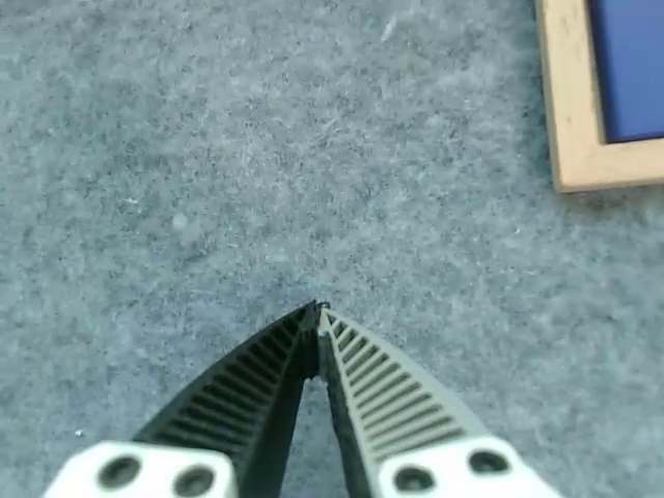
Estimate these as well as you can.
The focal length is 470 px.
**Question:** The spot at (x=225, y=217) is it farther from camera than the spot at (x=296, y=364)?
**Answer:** Yes.

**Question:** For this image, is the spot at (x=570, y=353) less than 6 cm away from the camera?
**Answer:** No.

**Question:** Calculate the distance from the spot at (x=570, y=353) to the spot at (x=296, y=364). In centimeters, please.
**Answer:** 7.0 cm.

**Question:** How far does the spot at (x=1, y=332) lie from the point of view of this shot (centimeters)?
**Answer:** 16.2 cm.

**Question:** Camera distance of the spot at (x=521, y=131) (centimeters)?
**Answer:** 12.6 cm.

